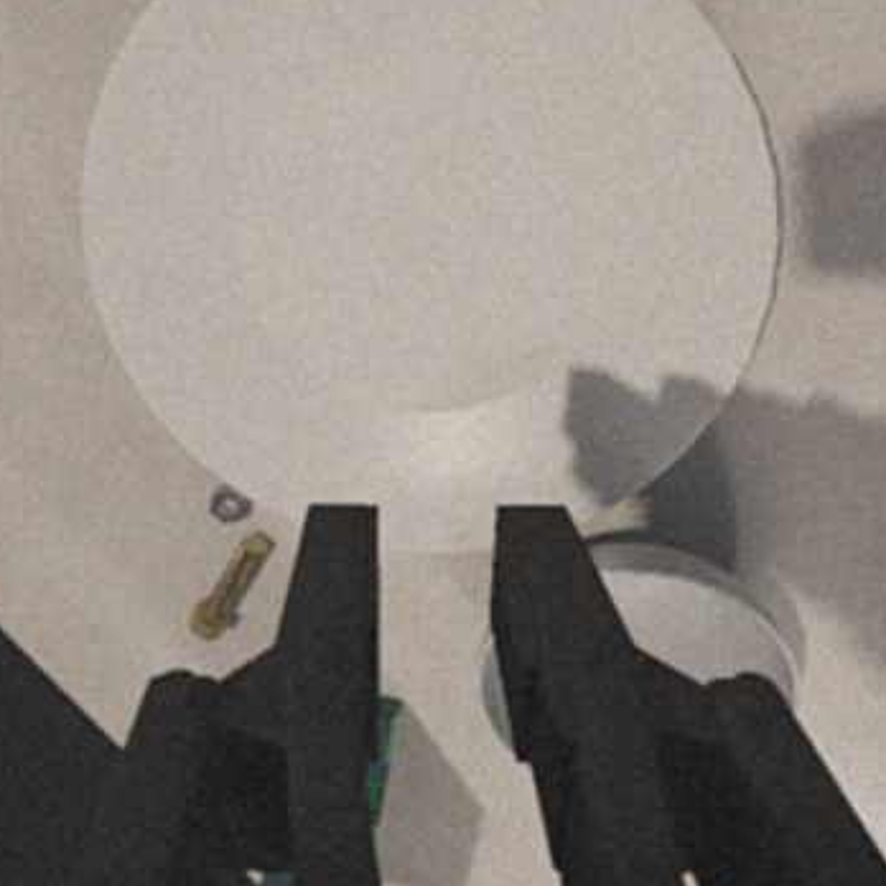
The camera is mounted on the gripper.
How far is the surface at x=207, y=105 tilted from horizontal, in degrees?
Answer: 27 deg
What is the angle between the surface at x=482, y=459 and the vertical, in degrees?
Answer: 64 deg
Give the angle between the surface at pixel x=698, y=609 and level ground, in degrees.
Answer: 0 deg
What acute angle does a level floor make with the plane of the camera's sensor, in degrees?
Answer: 31 deg
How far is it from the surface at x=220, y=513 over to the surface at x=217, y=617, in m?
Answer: 0.05 m
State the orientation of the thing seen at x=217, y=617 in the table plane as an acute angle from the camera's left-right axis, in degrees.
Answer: 60 deg
